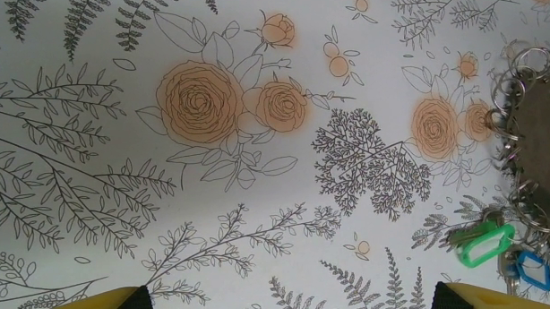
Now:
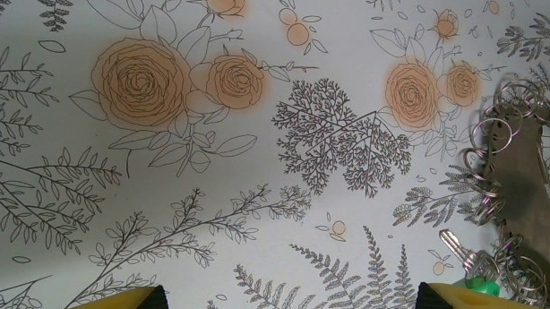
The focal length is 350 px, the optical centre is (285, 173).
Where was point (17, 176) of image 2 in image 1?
[84, 182]
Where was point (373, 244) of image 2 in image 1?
[392, 264]
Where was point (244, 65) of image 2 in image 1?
[291, 92]
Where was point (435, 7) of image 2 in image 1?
[459, 49]
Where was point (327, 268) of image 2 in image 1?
[351, 284]
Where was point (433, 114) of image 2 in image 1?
[452, 147]
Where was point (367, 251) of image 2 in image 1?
[387, 270]
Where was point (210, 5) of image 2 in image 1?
[264, 35]
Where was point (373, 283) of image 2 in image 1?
[390, 301]
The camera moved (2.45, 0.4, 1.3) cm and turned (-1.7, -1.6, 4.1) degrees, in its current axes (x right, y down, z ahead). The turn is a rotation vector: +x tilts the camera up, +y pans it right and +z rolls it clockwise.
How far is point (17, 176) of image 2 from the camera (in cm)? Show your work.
Match in image 1: (84, 182)
Lens distortion: small
Corrected for the turn = (84, 182) rotated by (1.7, 1.6, -4.1) degrees = (98, 185)
Disparity in x = 98 - 17 = 81 px
Pixels from centre = 98 - 285 = -187 px
Depth = (focal length * move right - pixels from centre * move ahead) / disparity = (350 * 2.45 - (-187) * 1.3) / 81 = (857.5 - (-243.1)) / 81 = 1100.6 / 81 = 13.6 cm
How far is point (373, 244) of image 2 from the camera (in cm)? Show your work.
Match in image 1: (392, 264)
Lens distortion: small
Corrected for the turn = (392, 264) rotated by (1.7, 1.6, -4.1) degrees = (408, 246)
Disparity in x = 408 - 373 = 35 px
Pixels from centre = 408 - 285 = 123 px
Depth = (focal length * move right - pixels from centre * move ahead) / disparity = (350 * 2.45 - 123 * 1.3) / 35 = (857.5 - 159.9) / 35 = 697.6 / 35 = 19.9 cm
